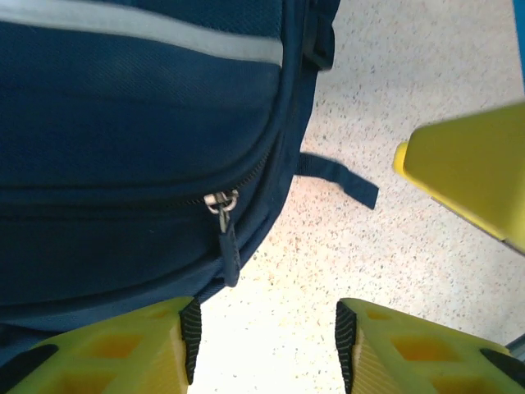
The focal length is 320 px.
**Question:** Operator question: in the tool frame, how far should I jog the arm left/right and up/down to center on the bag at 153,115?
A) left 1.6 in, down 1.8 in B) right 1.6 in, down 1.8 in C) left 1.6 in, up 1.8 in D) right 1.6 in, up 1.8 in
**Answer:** C) left 1.6 in, up 1.8 in

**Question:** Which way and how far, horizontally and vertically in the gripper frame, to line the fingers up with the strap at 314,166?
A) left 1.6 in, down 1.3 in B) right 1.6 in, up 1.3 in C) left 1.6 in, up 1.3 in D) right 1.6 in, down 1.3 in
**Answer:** D) right 1.6 in, down 1.3 in

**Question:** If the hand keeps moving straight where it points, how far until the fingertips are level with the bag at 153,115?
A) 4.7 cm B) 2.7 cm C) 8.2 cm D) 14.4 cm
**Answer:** A) 4.7 cm

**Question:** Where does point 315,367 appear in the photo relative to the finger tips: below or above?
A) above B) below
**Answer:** B) below

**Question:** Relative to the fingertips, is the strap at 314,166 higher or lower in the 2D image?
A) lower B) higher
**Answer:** B) higher

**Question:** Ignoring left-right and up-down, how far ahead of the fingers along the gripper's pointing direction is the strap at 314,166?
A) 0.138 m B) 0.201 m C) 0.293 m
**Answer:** B) 0.201 m

